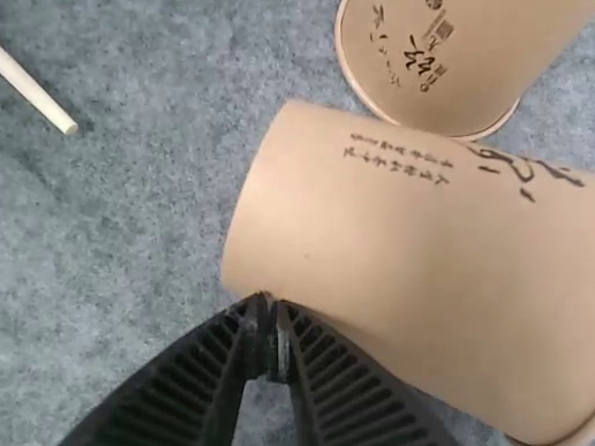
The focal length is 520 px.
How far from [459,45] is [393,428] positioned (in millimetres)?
101

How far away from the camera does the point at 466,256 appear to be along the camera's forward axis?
111 mm

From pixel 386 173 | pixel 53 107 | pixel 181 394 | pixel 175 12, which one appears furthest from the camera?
pixel 175 12

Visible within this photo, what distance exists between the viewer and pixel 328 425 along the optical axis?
0.089 metres

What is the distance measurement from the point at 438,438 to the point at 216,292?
0.085 metres

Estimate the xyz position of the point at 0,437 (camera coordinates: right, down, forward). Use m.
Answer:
(-0.076, 0.055, 0.133)

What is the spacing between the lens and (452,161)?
0.117m

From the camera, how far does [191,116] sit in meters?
0.166

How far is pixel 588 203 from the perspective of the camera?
11.1cm

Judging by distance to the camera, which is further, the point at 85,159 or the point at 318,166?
the point at 85,159

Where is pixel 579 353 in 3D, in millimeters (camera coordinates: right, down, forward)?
(58, 27, 105)

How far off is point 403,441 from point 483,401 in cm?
4.2

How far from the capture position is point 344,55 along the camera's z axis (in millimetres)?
179

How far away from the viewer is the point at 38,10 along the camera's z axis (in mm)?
165

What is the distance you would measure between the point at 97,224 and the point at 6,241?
24 mm

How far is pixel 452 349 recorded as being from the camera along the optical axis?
114 millimetres

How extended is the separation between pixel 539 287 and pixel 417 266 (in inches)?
0.97

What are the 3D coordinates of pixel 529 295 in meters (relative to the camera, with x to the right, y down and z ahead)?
(0.048, 0.015, 0.107)

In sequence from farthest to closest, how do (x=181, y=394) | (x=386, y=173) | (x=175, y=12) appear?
(x=175, y=12) > (x=386, y=173) > (x=181, y=394)

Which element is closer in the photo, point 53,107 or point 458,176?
point 458,176

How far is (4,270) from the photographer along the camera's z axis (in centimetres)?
14.4

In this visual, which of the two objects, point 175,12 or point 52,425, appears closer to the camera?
point 52,425

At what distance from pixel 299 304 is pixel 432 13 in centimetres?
8.3
